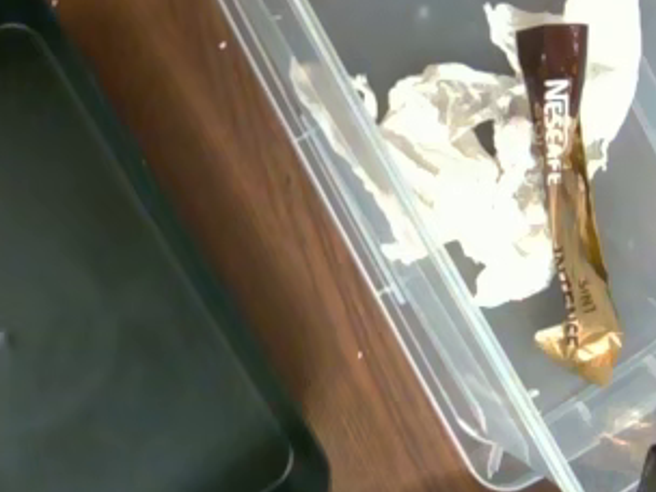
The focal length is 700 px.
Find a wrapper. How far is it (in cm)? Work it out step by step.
Position in the image: (562, 216)
Endpoints: (558, 22), (581, 377)
Span in pixels = sqrt((581 - 558)^2 + (377 - 22)^2) = 356 px
Physical span: about 17.1 cm
Depth = focal length * physical span / span in pixels = 700 * 17.1 / 356 = 33.6 cm
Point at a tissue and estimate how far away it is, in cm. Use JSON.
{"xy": [443, 132], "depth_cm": 33.8}
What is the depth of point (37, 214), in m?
0.32
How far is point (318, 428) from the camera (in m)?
0.34
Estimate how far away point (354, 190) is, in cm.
33.6
